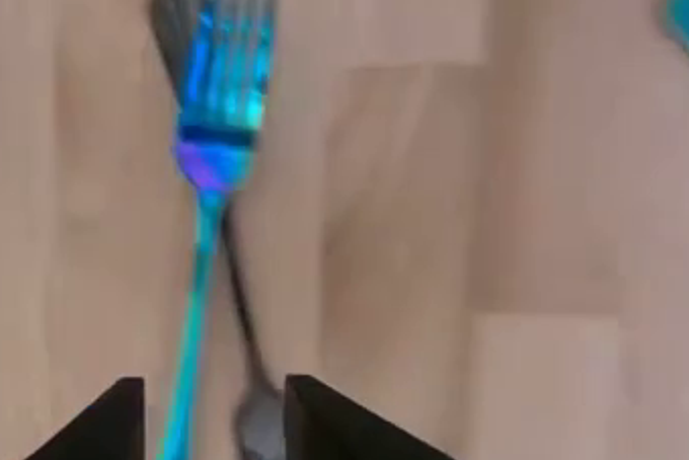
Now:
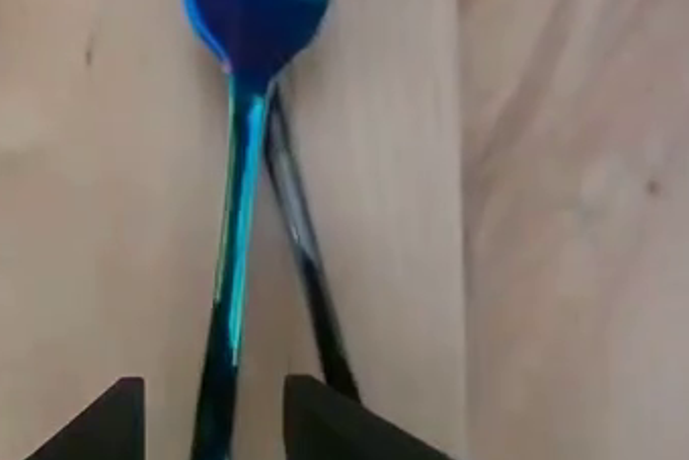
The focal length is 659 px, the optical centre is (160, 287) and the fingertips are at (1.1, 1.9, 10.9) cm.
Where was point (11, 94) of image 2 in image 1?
[82, 181]
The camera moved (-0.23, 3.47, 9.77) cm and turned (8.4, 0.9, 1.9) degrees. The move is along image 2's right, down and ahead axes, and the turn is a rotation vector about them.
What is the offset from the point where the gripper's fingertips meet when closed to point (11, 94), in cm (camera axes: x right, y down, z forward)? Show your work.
In image 1: (82, 181)
Lens distortion: small
With the camera's turn undone = (82, 181) rotated by (-8.4, -0.9, -1.9) degrees = (71, 281)
Disparity in y = 281 - 94 = 187 px
Pixels from centre = 281 - 287 = -6 px
Depth = (focal length · move down - pixels from centre · move ahead) / disparity = (659 · 3.47 - (-6) · 9.77) / 187 = (2286.73 - (-58.62)) / 187 = 2345.35 / 187 = 12.5 cm
Right of the camera = (x - centre x) · depth / focal length = (11 - 160) · 12.5 / 659 = -2.8 cm
Down from the camera = (y - centre y) · depth / focal length = (94 - 287) · 12.5 / 659 = -3.7 cm
Offset = (right, down, depth) - fingertips = (-2.8, -3.7, 12.5) - (1.1, 1.9, 10.9) = (-3.9, -5.6, 1.6) cm
Would closing now pinch that exact spot? no
